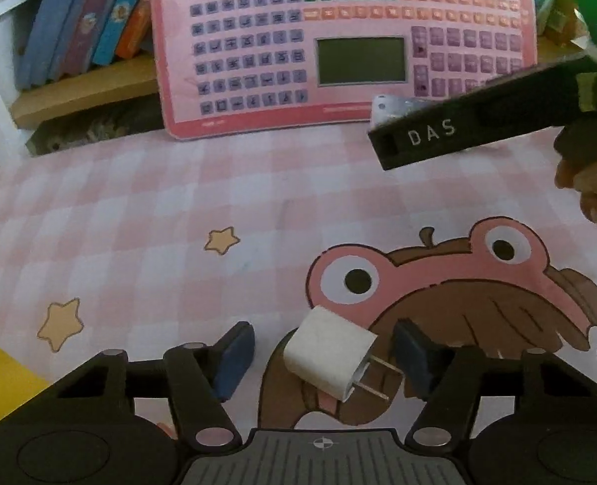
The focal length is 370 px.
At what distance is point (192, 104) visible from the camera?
0.865 ft

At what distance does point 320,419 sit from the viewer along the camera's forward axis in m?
0.14

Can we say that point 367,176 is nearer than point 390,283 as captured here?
No

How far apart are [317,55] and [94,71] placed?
0.25 m

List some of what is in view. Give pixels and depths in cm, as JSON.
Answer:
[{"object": "learning board", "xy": [343, 15], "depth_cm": 23.6}, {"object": "table mat", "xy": [134, 234], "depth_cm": 21.8}, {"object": "plug adapter", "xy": [329, 355], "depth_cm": 13.6}, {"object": "shelf", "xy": [84, 86], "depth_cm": 30.9}]

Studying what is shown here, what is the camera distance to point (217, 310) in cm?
17.8

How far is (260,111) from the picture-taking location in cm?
26.8

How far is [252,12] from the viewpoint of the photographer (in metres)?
0.23

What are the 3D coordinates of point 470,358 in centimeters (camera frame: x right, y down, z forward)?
(4.5, 3.1, 8.7)

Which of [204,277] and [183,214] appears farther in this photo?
[183,214]

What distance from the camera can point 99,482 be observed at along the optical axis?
45mm

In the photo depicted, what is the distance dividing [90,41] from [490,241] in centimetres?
40.6

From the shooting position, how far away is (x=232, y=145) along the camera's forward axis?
26.8cm

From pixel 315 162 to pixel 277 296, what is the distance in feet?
0.35

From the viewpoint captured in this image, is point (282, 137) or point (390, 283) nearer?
point (390, 283)

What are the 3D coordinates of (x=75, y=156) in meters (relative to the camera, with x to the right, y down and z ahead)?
(-0.206, -0.077, 0.290)

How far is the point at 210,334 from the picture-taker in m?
0.17

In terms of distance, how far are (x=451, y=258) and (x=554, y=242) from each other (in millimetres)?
72
